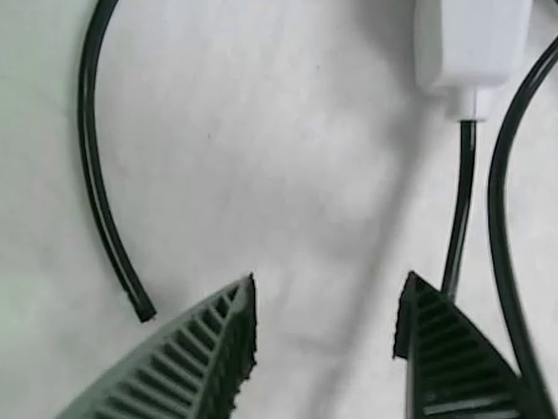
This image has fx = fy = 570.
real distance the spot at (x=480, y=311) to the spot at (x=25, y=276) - 12.4 cm
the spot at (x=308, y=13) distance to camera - 14.6 cm
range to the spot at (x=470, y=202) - 13.7 cm
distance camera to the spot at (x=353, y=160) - 15.0 cm
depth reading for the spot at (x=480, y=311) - 15.3 cm
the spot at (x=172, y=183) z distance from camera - 15.2 cm
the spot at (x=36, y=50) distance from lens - 15.2 cm
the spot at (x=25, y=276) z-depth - 15.8 cm
